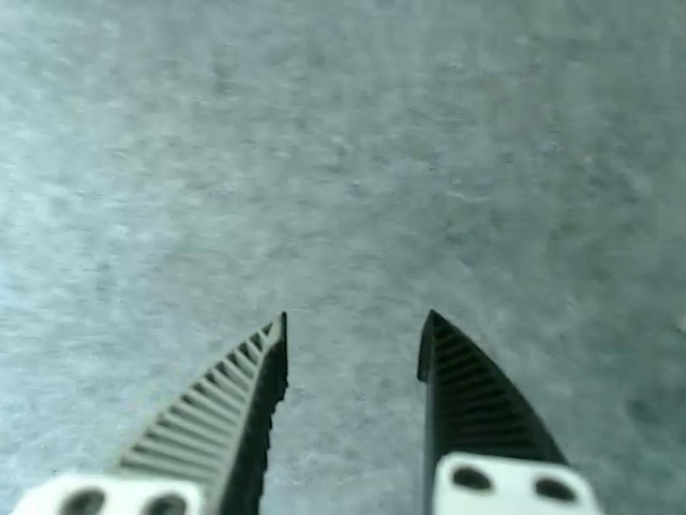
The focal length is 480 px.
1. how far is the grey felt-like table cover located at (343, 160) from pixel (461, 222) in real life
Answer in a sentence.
In the real scene, pixel (461, 222) and the grey felt-like table cover located at (343, 160) are separated by 6.3 cm, point to point.
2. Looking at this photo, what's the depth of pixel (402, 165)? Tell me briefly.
The distance from the camera to pixel (402, 165) is 22.7 cm.
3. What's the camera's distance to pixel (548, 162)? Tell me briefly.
In camera coordinates, pixel (548, 162) has a depth of 21.7 cm.
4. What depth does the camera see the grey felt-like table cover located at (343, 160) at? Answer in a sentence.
The z-distance from the camera to the grey felt-like table cover located at (343, 160) is 23.1 cm.
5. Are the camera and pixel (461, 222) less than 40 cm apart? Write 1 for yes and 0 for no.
1
